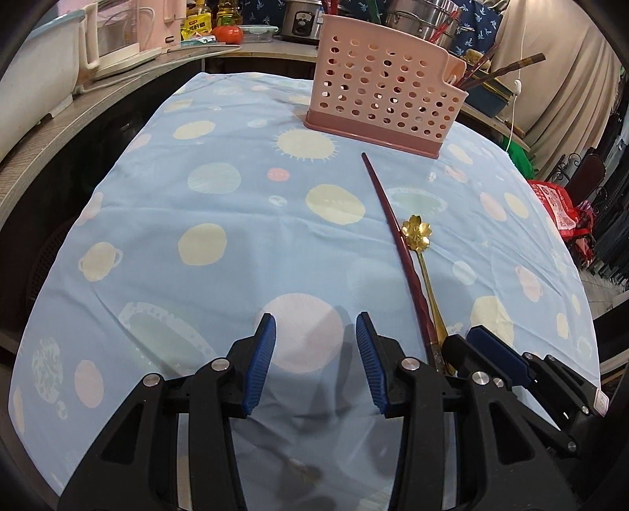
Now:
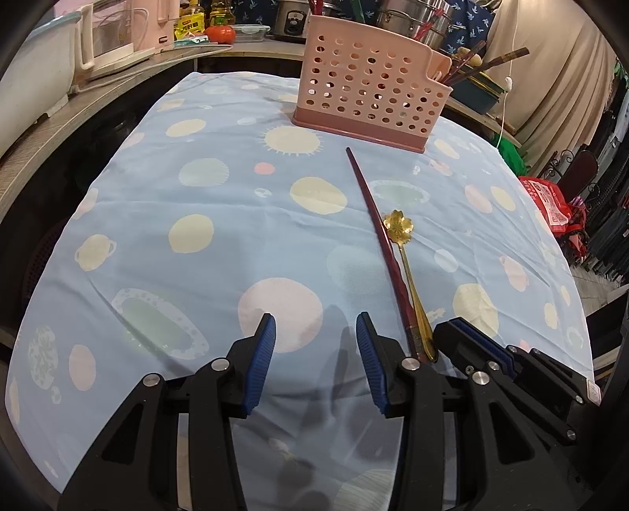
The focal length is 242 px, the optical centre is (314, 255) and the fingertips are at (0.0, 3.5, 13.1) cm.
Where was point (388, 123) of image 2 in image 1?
[403, 127]
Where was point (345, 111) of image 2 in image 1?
[359, 114]
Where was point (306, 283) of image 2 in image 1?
[326, 300]
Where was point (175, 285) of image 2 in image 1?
[187, 300]
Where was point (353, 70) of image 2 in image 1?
[368, 72]
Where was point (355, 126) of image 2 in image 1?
[370, 130]
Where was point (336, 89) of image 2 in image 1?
[351, 92]
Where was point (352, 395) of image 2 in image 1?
[370, 414]
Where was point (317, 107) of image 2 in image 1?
[331, 110]
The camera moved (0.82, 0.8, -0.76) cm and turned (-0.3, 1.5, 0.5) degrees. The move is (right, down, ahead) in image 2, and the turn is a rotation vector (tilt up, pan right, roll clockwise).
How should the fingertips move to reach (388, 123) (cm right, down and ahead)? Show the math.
Same point in image 1: (403, 127)
Lens distortion: too large to triangulate
Estimated depth ≈ 25.9 cm
Right of the camera ≈ 9.2 cm
Down from the camera ≈ -16.4 cm
From the fingertips = (right, down, depth) - fingertips = (9.2, -16.4, 25.9) - (0.0, 3.5, 13.1) = (9.2, -19.9, 12.8) cm
Between the fingers? no
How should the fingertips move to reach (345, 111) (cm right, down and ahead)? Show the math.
Same point in image 1: (359, 114)
Lens distortion: too large to triangulate
Estimated depth ≈ 25.1 cm
Right of the camera ≈ 3.6 cm
Down from the camera ≈ -17.2 cm
From the fingertips = (right, down, depth) - fingertips = (3.6, -17.2, 25.1) - (0.0, 3.5, 13.1) = (3.6, -20.7, 12.0) cm
Between the fingers? no
